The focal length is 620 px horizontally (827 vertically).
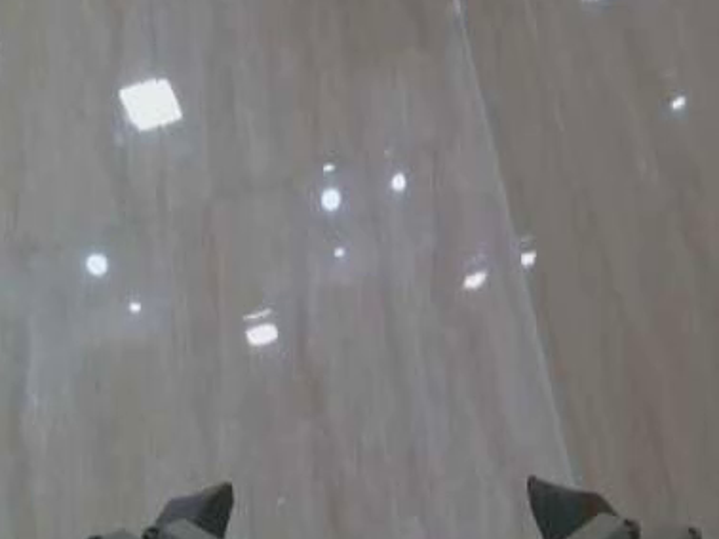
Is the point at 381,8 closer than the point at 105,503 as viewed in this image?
No

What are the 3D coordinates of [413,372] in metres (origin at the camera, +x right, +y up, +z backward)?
(0.071, -0.100, -0.794)

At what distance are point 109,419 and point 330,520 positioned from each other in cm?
31.4

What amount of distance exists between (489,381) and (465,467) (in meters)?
0.088

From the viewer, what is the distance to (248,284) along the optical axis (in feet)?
2.797

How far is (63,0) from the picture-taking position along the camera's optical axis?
102.7 centimetres

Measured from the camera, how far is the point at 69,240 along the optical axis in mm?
897

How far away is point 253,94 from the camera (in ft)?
3.086

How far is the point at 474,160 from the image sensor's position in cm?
87.1

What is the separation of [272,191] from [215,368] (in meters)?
0.206

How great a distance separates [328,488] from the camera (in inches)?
30.03

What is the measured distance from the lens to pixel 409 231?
0.852 meters

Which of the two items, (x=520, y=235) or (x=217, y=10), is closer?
(x=520, y=235)

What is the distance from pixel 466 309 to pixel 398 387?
11.9cm

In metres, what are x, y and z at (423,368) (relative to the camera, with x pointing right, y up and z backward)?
(0.083, -0.096, -0.794)

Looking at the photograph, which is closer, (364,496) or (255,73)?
(364,496)

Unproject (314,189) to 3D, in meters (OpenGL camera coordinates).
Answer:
(-0.062, 0.084, -0.885)

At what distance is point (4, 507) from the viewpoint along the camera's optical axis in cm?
79.1

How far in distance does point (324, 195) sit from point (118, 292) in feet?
1.004

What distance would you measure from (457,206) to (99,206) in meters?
0.518

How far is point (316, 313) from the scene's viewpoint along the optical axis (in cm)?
83.1
